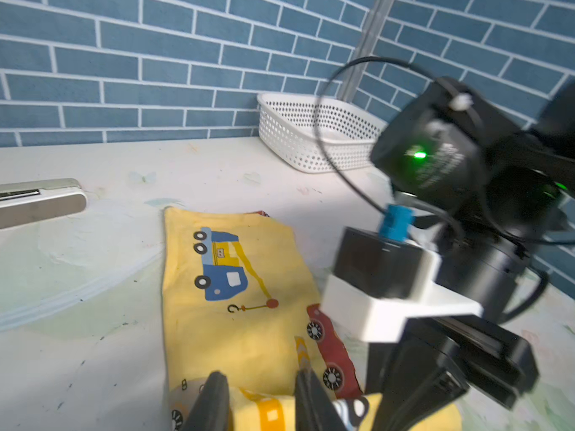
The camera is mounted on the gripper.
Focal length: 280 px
What is the lateral distance, with direction, from the gripper tips to the spot at x=237, y=336? No need to be exact. left 1 inch
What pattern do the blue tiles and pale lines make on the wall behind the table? Brick
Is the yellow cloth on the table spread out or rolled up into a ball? Spread out
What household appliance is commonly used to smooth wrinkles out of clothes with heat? An iron
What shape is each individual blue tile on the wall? Rectangular
